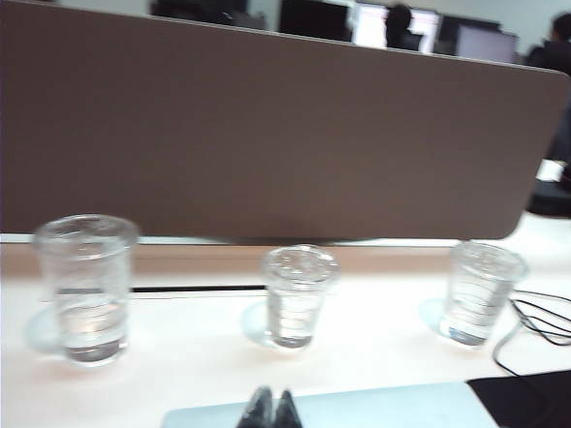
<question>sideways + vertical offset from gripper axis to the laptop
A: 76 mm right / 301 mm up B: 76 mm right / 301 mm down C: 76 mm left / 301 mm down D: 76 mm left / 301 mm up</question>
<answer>B</answer>
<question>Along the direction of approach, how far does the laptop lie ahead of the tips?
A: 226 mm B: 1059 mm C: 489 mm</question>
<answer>A</answer>
